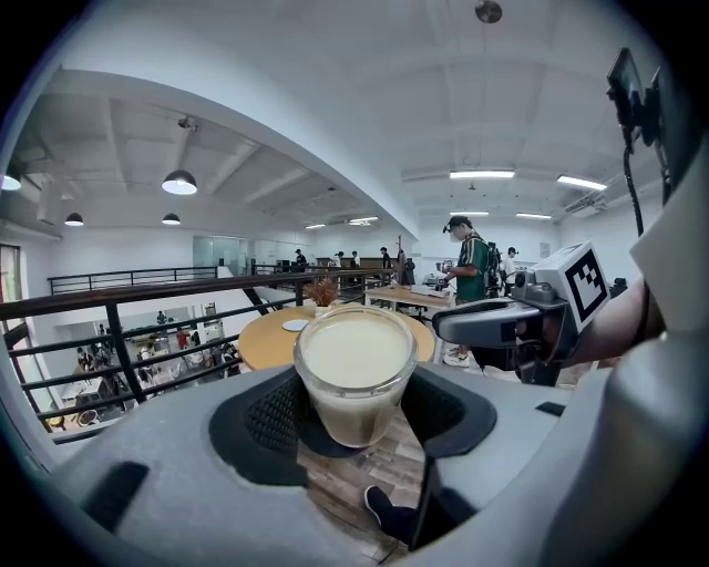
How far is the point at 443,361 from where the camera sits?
1.729 metres

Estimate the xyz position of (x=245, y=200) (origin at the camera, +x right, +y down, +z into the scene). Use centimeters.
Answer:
(-415.8, -306.1, 531.4)

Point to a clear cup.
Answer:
(355, 371)

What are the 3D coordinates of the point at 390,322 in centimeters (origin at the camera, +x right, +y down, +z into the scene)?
(1.8, 2.1, 8.2)

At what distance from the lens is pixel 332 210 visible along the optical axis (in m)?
6.683

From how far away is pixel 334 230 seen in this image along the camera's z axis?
7.239m

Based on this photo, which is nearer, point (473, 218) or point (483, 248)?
point (483, 248)

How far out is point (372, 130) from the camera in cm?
243.1

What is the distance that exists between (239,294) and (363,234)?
201.13 inches

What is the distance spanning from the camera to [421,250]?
252.41 inches

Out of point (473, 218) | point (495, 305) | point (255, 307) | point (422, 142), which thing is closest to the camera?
point (495, 305)

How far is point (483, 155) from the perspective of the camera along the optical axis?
254.4cm

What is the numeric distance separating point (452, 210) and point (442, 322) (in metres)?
7.008

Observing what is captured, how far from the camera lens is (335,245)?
23.806 ft

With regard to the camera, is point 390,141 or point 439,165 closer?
point 390,141

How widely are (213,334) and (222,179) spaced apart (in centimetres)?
500.8

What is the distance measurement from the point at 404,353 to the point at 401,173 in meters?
5.033

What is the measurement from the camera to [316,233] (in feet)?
24.552
